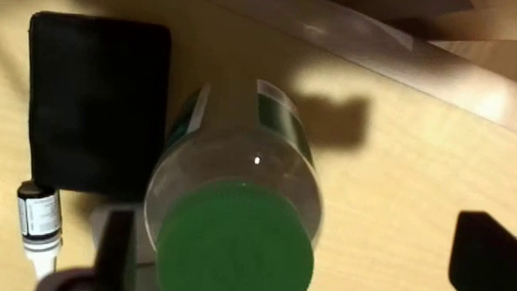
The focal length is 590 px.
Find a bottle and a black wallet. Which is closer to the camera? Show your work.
Bottle: at (232, 197), depth ~ 21.2 cm
Black wallet: at (97, 57), depth ~ 33.9 cm
Compare the depths: 21.2 < 33.9
Answer: bottle
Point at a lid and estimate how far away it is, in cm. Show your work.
Position in the image: (232, 242)
Endpoints: (158, 258), (312, 253)
Size in pixels = sqrt((312 - 158)**2 + (258 - 253)**2) = 154 px
True size ~ 5.7 cm
Depth = focal length * true size / size in pixels = 590 * 5.7 / 154 = 21.8 cm
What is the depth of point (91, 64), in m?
0.34
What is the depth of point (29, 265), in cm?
42.3
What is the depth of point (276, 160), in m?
0.24
